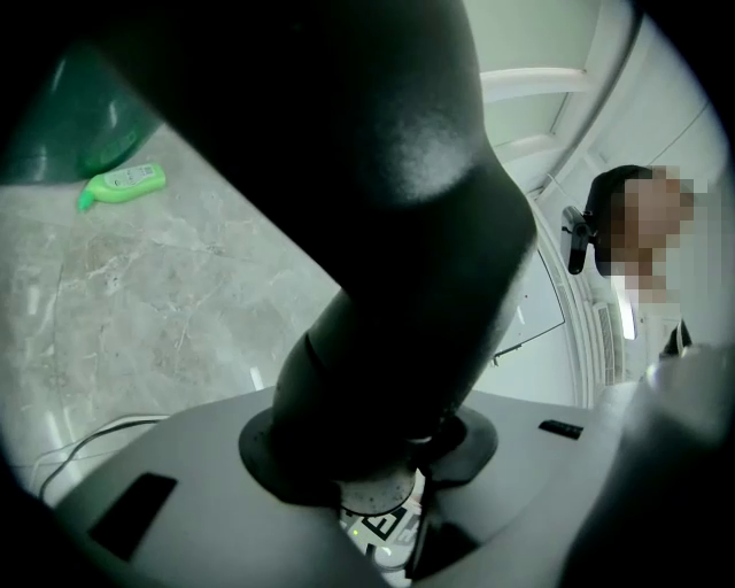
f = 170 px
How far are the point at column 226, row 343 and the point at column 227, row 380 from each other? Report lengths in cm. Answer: 9.2
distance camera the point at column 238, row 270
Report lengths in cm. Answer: 47.1
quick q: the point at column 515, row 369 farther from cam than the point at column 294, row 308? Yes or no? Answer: Yes.
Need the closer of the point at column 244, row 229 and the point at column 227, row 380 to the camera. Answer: point at column 227, row 380
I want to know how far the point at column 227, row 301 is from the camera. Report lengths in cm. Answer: 40.6
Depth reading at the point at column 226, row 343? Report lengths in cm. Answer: 36.1
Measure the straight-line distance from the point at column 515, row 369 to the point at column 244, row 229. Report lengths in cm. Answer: 361.1
